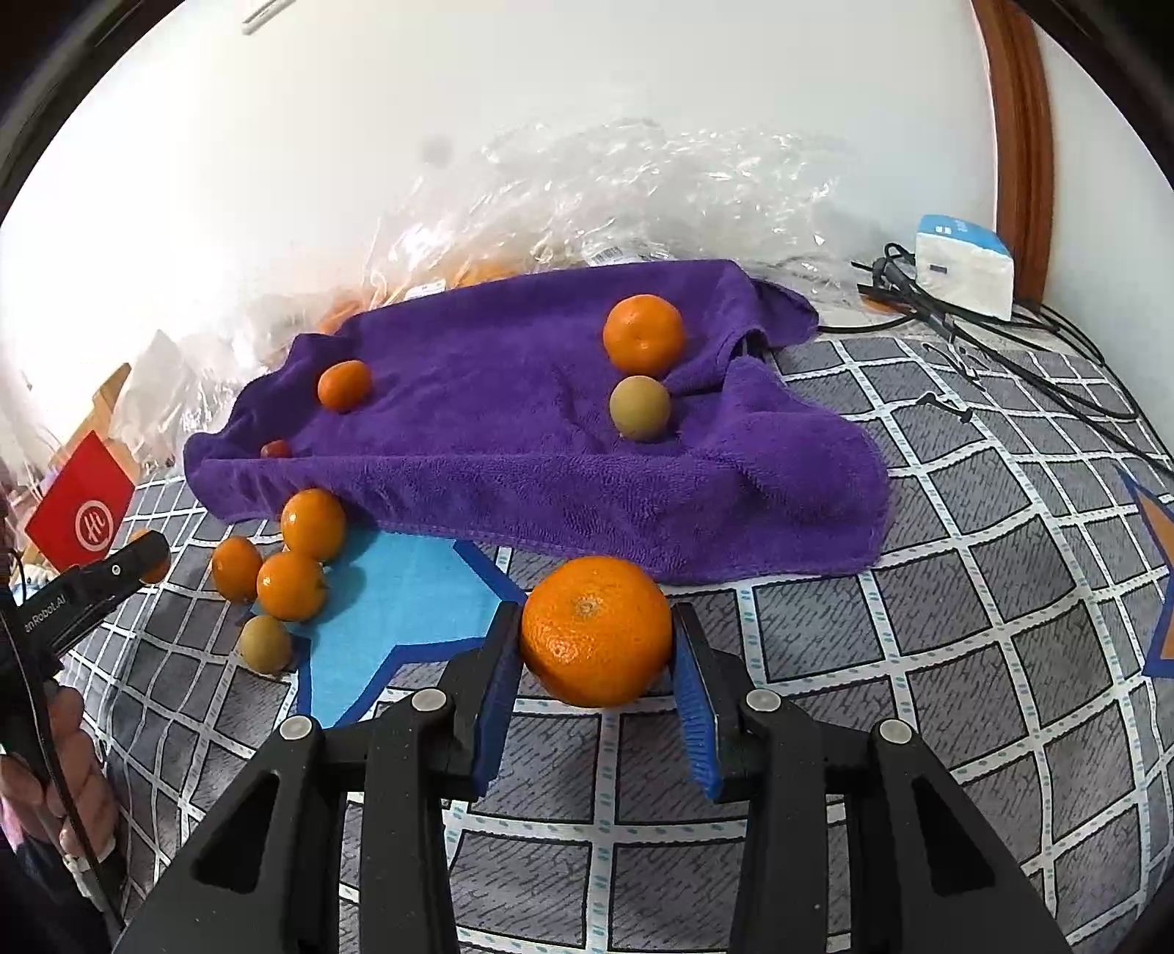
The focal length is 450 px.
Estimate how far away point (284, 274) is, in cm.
44.4
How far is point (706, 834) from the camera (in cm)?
8.9
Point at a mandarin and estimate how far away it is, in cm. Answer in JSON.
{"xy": [642, 329], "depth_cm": 20.7}
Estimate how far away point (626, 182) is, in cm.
31.9
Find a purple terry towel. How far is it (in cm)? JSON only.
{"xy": [483, 432], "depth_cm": 22.2}
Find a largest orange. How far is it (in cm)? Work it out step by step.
Pixel: (596, 624)
Edges: (539, 680), (655, 585)
Apparent size = sqrt((655 - 539)^2 + (680 - 585)^2) = 150 px
Physical size: about 3.7 cm
Depth = focal length * physical size / apparent size = 450 * 3.7 / 150 = 11.1 cm
